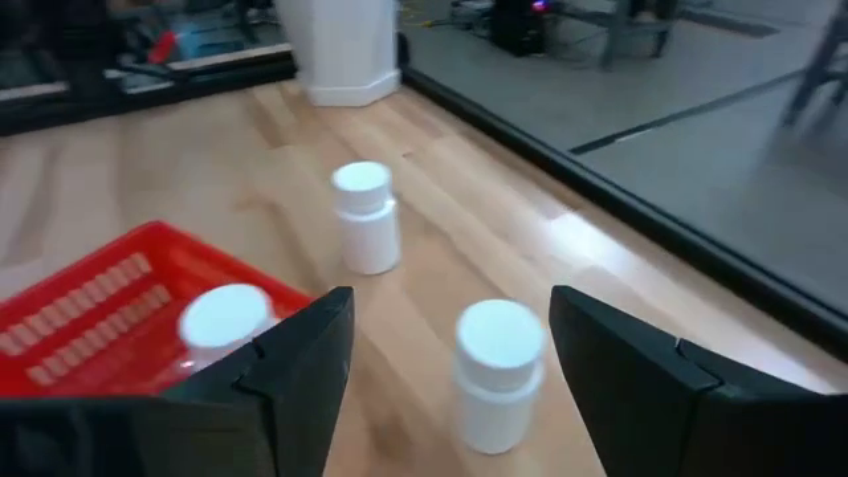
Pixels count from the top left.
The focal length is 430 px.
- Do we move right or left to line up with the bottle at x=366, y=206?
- left
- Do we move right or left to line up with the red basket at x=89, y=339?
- left
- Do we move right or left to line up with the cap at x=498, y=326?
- right
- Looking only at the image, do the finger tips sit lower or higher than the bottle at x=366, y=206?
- lower
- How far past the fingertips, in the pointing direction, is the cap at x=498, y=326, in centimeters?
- 5.9 cm
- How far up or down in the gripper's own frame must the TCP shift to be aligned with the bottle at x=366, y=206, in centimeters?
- down: 2.1 cm
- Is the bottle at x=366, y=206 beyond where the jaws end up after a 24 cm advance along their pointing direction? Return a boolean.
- false
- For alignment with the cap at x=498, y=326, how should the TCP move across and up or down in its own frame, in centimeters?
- right: 2.1 cm / down: 4.2 cm
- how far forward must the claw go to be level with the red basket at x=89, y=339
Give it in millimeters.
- 113 mm
